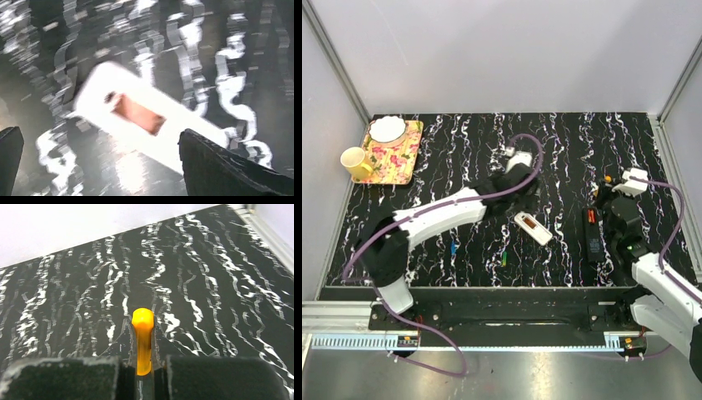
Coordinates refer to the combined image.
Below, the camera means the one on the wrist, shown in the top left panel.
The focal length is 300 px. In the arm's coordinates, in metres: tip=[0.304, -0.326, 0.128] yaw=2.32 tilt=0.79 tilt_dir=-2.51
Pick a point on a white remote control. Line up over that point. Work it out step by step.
White remote control: at (152, 123)
Spot straight below the gripper: (85, 107)
Offset right in the image ≈ 0.056 m
Offset up in the image ≈ -0.014 m
Image right, in the arm's axes = (cos(yaw), sin(yaw)) = (cos(2.32), sin(2.32)) = (-0.681, 0.732)
Image up, in the arm's axes = (-sin(yaw), cos(yaw)) = (-0.732, -0.681)
Move = offset right * image right + offset up * image up = 0.056 * (-0.681, 0.732) + (-0.014) * (-0.732, -0.681) = (-0.028, 0.051) m
Target = tip + move = (0.304, -0.326) + (-0.028, 0.051) = (0.276, -0.275) m
Length of the move = sqrt((-0.028)^2 + 0.051^2) = 0.058 m
Lined up before moving (within 0.02 m)? 0.058 >= 0.02, so no
